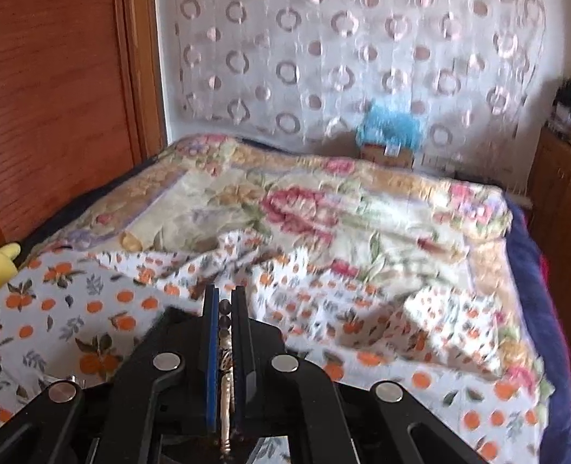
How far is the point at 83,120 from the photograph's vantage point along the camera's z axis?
3.038 feet

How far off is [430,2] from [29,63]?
6.080ft

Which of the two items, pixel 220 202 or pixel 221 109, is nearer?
pixel 220 202

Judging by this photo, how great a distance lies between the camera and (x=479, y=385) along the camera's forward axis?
28.8cm

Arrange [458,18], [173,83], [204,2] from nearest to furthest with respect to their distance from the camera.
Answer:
1. [458,18]
2. [204,2]
3. [173,83]

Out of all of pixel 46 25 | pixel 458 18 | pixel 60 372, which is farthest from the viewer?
pixel 458 18

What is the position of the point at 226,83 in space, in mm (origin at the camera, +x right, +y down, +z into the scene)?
(-349, -943, 1948)

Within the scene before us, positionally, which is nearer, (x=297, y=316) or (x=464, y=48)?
(x=297, y=316)

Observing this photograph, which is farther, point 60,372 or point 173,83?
point 173,83

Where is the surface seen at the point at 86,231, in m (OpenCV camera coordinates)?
(-0.533, 0.003, 0.787)

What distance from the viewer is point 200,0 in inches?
64.84

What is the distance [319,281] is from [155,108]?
1.859 metres

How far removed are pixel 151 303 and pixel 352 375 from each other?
0.775ft

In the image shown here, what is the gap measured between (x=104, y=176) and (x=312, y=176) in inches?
30.90

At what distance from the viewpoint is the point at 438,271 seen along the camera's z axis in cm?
85.4

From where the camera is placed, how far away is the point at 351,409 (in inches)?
2.82

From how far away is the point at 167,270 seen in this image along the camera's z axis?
73.1 cm

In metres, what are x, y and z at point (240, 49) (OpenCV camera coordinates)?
(-0.239, -1.105, 1.801)

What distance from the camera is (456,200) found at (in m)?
1.148

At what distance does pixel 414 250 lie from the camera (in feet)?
3.037

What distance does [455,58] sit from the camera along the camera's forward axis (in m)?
1.494

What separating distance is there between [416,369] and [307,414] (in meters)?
0.298

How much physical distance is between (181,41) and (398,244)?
1.832 meters
